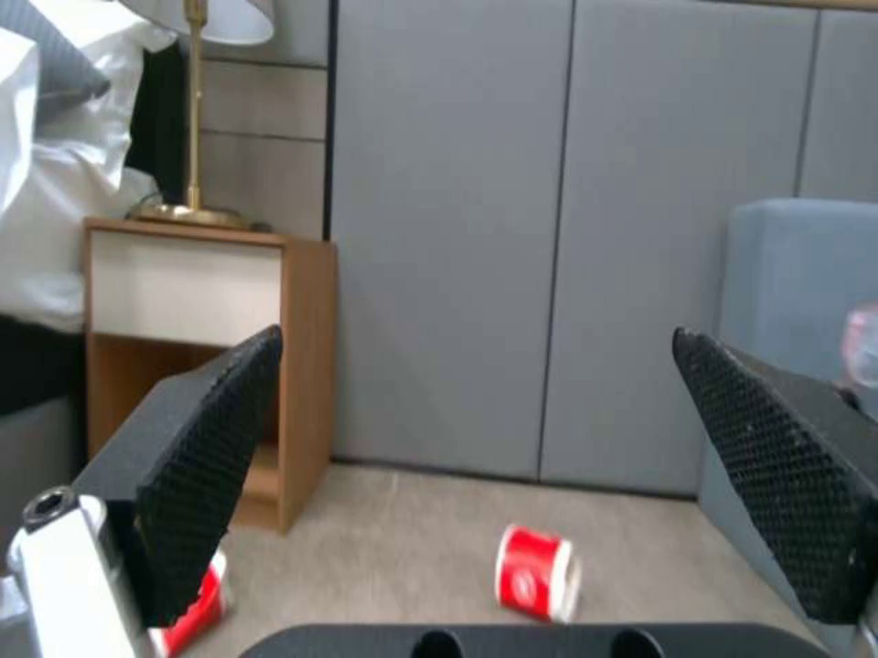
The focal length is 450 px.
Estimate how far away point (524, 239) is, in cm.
105.7
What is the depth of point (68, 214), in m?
0.772
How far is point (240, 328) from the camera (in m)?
0.793
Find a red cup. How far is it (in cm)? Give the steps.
Pixel: (538, 569)
Endpoints: (496, 563), (579, 585)
Size in the image = sqrt((579 - 496)^2 + (585 - 563)^2) = 86 px
Real size: about 13.2 cm
Distance = focal length * real size / size in the image = 450 * 13.2 / 86 = 69.1 cm
